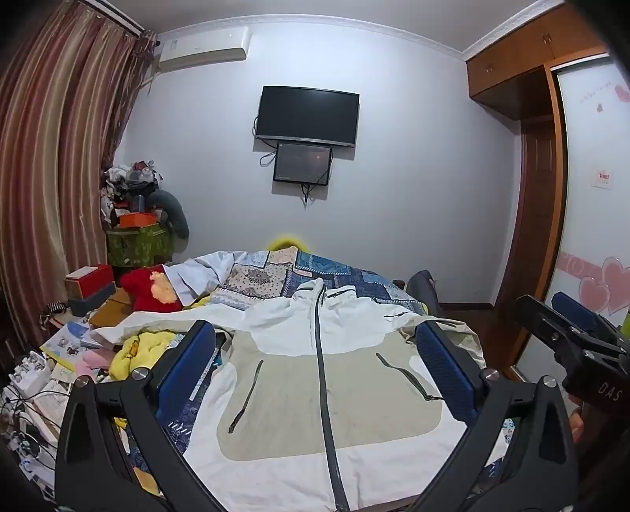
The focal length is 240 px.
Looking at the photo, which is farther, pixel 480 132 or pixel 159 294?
pixel 480 132

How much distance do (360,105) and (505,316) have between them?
2372 millimetres

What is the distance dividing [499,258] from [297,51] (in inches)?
106.62

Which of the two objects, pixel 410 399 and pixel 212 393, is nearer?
pixel 410 399

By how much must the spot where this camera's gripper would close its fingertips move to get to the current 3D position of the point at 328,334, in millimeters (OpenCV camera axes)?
(32, 189, 514)

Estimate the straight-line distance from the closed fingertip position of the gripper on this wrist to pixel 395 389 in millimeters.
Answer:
345

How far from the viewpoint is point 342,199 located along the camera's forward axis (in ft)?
5.993

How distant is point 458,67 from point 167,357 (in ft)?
8.949

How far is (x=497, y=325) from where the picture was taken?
5.799 ft

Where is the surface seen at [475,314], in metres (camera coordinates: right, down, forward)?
(1.589, 0.612, 1.988)

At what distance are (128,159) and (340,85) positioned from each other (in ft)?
6.660

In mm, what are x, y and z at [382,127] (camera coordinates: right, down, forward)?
(518, -998, 1680)

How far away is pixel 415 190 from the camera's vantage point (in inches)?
71.08

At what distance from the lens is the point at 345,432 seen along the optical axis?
10.84 inches

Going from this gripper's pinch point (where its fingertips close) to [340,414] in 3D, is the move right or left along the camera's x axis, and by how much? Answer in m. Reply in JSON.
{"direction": "right", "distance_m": 0.037}

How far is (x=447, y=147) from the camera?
171.0 cm

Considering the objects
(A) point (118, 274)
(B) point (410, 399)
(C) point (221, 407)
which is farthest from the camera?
(A) point (118, 274)

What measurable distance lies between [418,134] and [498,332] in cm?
188.2

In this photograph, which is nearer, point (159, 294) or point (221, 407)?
point (221, 407)

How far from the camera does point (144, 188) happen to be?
4.706ft

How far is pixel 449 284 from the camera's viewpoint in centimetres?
201.6

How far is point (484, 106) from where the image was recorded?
159.0 cm

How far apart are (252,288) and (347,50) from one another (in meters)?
2.003

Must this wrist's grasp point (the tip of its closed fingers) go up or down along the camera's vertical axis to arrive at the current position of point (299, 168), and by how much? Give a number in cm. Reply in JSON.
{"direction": "up", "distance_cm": 65.6}

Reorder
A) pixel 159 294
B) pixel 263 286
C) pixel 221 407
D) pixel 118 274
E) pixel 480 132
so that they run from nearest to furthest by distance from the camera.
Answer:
pixel 221 407
pixel 159 294
pixel 263 286
pixel 118 274
pixel 480 132

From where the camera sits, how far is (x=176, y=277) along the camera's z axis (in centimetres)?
80.5

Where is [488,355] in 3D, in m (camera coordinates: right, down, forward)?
(1.286, 0.767, 1.353)
